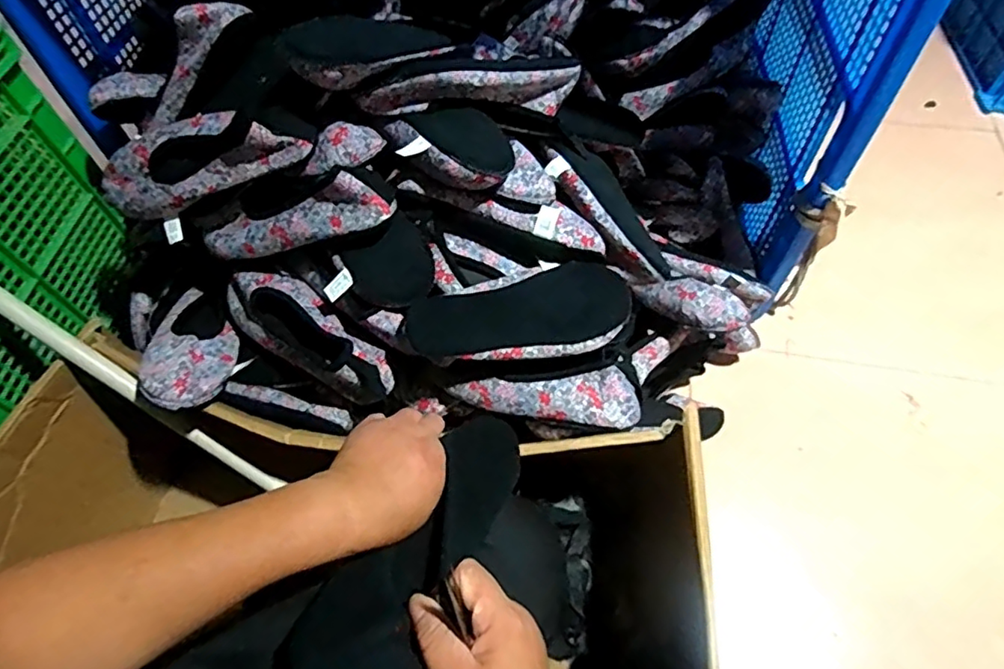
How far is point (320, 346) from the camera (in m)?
0.62
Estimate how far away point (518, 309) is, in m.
0.60
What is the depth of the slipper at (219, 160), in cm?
62.9
